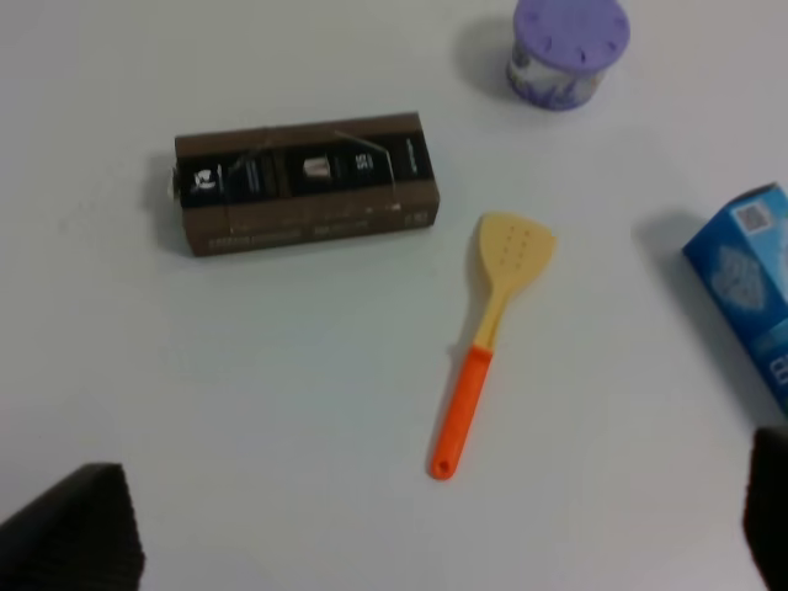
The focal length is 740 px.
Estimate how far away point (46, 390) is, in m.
0.412
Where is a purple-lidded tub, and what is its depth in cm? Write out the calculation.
Position in the image: (566, 48)
Edges: (511, 55), (622, 55)
Span in the image = 622 - 511 = 111 px
Physical span ~ 7.2 cm
Depth = focal length * physical span / span in the image = 740 * 7.2 / 111 = 48.0 cm
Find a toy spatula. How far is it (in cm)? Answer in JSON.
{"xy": [489, 340], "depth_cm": 44.3}
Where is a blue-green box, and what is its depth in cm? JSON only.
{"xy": [751, 289], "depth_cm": 44.3}
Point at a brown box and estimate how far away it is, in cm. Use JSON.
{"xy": [305, 182], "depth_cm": 44.5}
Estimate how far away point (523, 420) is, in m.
0.434
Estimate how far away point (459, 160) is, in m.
0.508
